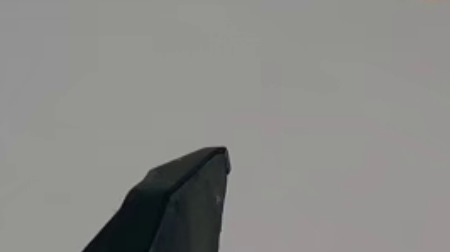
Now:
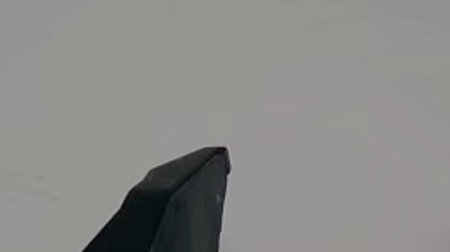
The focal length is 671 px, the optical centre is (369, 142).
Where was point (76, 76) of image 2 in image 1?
[160, 137]
